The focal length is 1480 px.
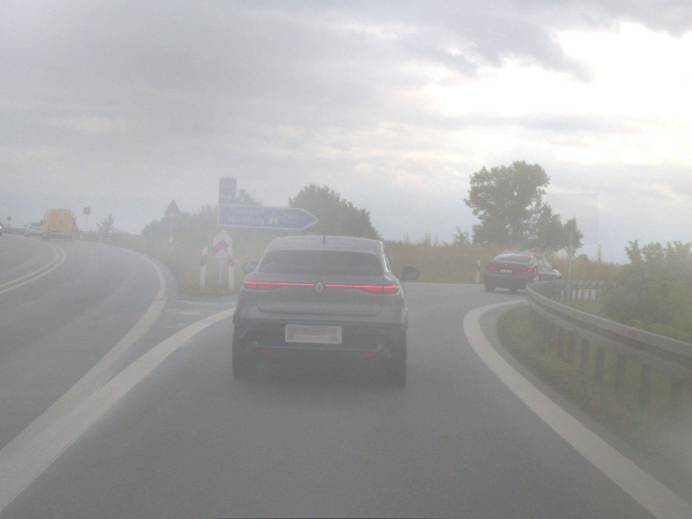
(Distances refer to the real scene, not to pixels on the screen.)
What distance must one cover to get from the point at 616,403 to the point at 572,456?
157 inches

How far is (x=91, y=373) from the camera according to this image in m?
15.2

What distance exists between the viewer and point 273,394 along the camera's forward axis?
13.8m

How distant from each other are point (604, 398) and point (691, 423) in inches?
87.1

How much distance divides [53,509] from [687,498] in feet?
12.1

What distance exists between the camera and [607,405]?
14.3 metres

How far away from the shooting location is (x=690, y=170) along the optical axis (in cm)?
3575

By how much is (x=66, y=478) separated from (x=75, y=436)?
5.99 feet

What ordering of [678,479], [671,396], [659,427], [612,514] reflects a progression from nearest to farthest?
[612,514]
[678,479]
[659,427]
[671,396]

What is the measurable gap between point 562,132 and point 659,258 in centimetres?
457

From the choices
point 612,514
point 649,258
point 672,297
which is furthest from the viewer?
point 649,258

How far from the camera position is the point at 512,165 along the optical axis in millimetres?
36410

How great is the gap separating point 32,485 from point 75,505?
693 millimetres

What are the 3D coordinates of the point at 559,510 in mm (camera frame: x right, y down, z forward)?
(1214, 1422, 8466)

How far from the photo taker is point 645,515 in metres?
8.24

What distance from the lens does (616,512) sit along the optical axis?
846 cm

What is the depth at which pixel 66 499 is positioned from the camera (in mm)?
8201

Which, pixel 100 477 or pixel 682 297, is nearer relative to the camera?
pixel 100 477

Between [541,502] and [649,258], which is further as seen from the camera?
[649,258]

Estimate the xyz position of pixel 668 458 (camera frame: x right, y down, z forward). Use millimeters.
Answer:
(2313, 1417, 10676)

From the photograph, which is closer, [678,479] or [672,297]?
[678,479]

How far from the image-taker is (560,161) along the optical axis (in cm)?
3625

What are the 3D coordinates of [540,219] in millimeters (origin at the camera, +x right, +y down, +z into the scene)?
(4767, -984, 36383)
